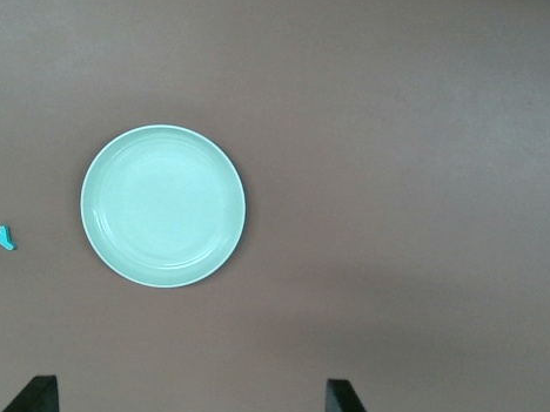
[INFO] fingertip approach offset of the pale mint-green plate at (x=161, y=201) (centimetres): 41.2
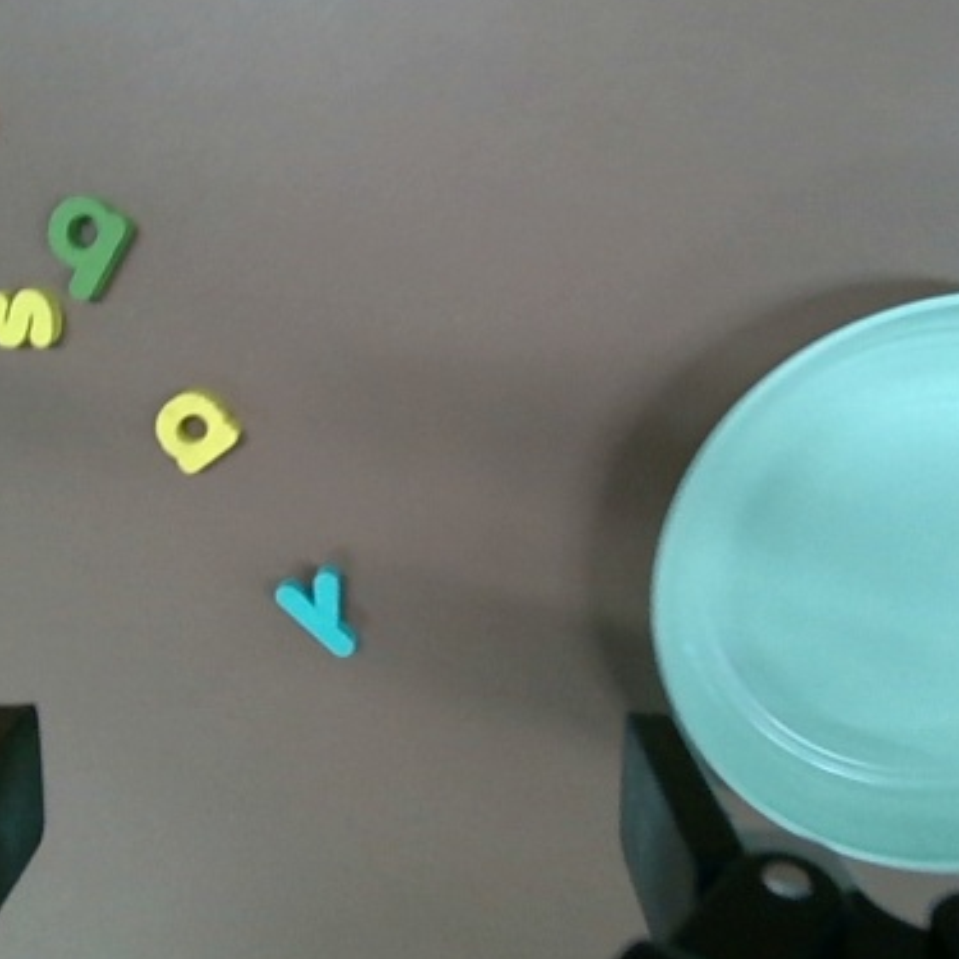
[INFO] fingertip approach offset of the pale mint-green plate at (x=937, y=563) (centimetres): 16.4
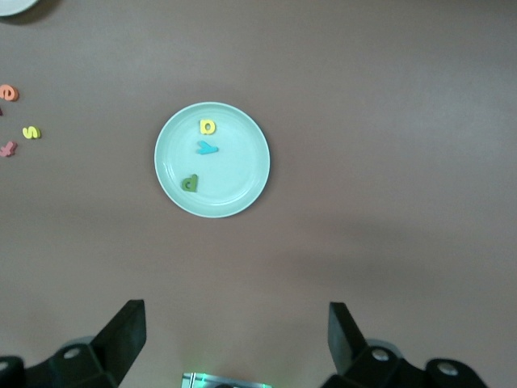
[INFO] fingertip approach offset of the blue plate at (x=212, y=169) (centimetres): 40.7
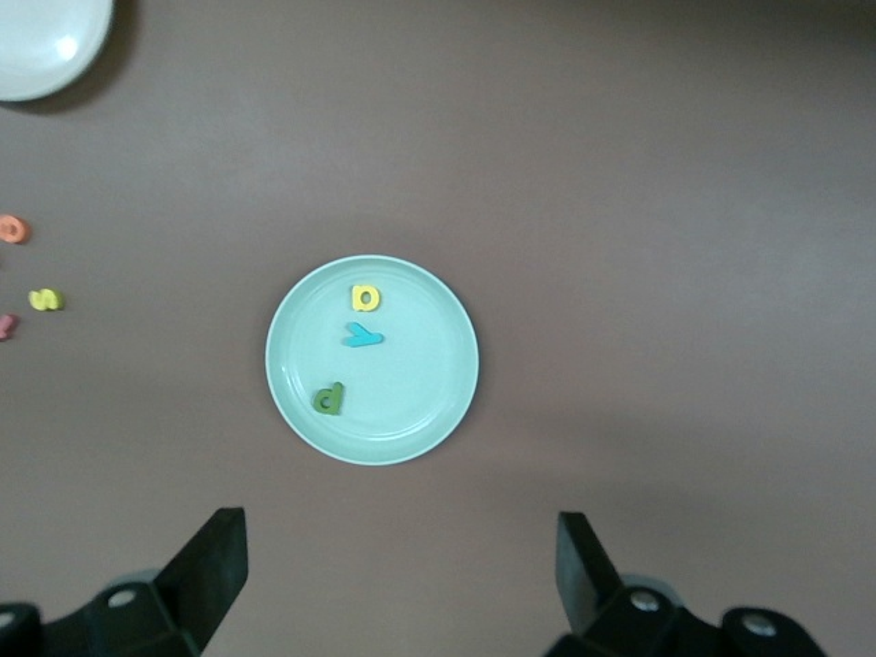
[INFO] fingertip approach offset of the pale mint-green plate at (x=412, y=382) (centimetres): 35.2
